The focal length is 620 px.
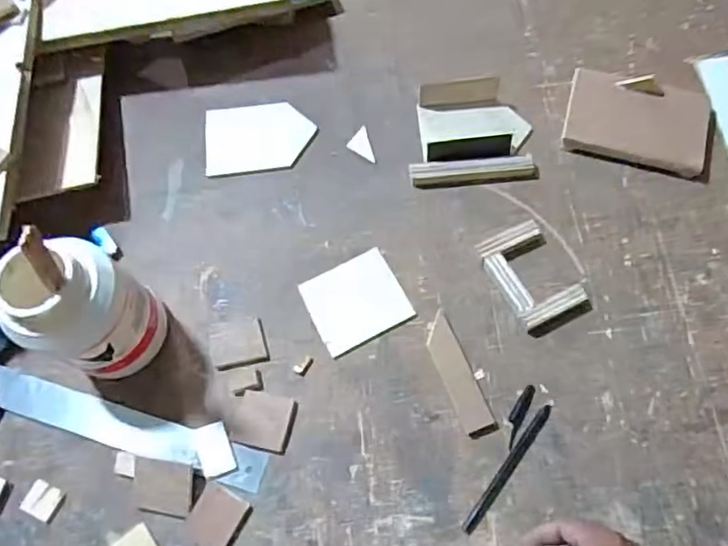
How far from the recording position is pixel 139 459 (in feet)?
1.89

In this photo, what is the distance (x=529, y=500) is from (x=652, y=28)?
1.829 ft

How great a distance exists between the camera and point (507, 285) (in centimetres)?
61.3

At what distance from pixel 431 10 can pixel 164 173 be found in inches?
14.61

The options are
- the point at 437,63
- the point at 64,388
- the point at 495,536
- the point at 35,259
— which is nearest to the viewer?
the point at 35,259

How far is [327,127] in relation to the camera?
2.311ft

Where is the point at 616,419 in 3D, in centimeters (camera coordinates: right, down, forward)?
(23.8, 13.8, 57.0)

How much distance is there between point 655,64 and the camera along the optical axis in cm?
69.8

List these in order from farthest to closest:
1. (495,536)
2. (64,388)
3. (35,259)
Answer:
(64,388) → (495,536) → (35,259)

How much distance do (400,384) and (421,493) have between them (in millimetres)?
101

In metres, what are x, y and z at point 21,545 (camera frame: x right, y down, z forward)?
(-0.306, 0.244, 0.570)

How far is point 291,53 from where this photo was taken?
2.431 feet

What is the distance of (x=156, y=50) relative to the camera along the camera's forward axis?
28.63 inches

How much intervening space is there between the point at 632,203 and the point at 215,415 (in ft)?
1.56

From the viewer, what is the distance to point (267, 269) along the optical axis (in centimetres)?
64.6

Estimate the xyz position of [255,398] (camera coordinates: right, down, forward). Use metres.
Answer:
(-0.103, 0.120, 0.597)

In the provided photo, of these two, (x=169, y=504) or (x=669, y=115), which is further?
(x=669, y=115)

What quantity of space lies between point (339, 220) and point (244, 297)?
0.419ft

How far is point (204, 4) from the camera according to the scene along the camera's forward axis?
0.68m

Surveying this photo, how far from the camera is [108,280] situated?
0.52 meters

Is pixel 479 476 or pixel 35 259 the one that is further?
pixel 479 476

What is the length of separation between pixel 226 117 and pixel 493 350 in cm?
39.6

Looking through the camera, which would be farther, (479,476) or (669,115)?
(669,115)
